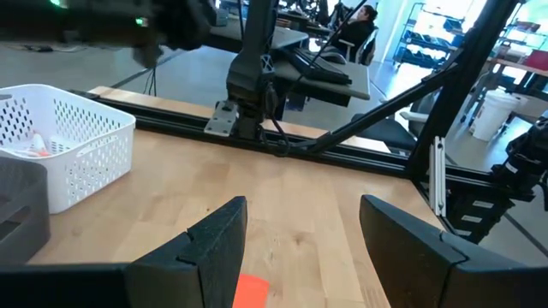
How far should the end effector advance along its axis to be level with the white basket at (x=84, y=129)?
Options: 0.105m | 0.318m | 0.554m | 0.182m
0.318m
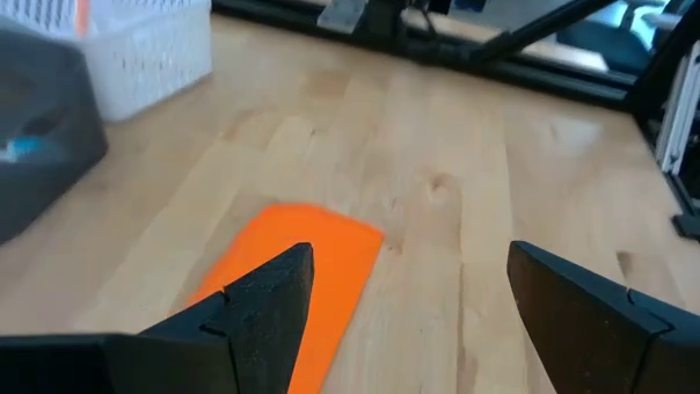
How far should the end effector advance along its axis to be level with the white bin at (x=143, y=42)?
Options: 0.235m | 0.155m | 0.068m | 0.103m
0.235m
